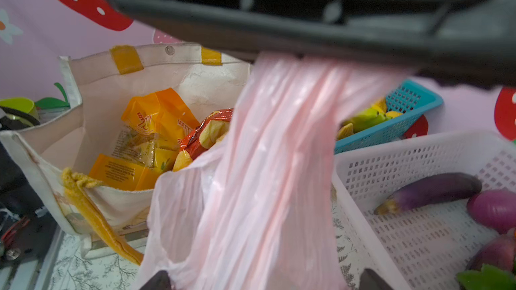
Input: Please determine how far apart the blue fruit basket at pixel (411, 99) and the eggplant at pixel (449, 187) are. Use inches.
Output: 8.8 in
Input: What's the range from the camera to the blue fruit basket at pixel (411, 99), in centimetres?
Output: 52.8 cm
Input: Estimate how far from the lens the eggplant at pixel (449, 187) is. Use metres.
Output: 0.392 m
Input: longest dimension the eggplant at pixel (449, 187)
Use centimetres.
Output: 17.9 cm
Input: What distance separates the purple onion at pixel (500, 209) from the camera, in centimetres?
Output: 34.3 cm
